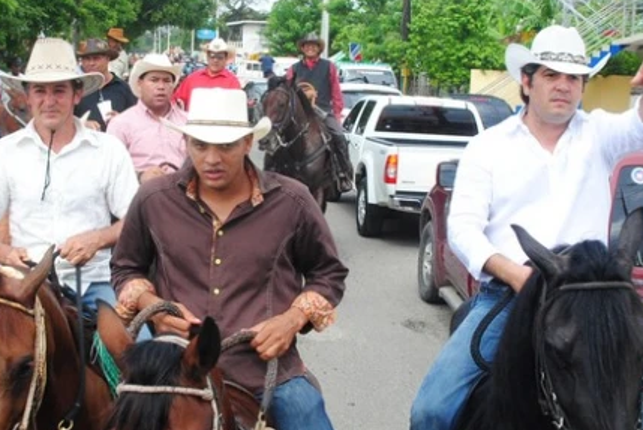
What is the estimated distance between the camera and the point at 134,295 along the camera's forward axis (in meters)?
3.32

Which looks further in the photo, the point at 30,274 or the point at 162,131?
the point at 162,131

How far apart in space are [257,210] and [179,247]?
0.33 m

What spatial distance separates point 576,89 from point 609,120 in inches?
7.4

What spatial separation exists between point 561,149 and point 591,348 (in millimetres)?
1293

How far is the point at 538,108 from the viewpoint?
12.6ft

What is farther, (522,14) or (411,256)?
(522,14)

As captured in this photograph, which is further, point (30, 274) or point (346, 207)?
point (346, 207)

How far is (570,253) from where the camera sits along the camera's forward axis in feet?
9.64

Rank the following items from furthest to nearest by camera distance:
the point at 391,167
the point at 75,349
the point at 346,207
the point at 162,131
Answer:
the point at 346,207 > the point at 391,167 > the point at 162,131 > the point at 75,349

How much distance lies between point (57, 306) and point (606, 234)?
229 cm

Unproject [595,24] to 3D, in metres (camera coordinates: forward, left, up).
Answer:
(35.63, -10.42, 7.25)

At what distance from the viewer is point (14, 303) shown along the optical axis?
3.13 metres

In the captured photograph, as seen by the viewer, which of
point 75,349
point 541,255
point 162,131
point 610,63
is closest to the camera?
point 541,255

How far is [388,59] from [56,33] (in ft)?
72.2

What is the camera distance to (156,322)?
3.09 m

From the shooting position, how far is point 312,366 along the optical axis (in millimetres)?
8151

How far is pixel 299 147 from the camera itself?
12.5 metres

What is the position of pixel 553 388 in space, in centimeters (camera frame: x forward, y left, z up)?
(288, -72, -54)

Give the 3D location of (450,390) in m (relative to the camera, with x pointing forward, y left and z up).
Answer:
(3.76, -0.52, -0.72)

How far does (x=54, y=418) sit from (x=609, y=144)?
2.47m

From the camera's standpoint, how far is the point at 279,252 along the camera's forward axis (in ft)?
11.3

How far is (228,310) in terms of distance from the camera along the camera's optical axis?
11.1 ft
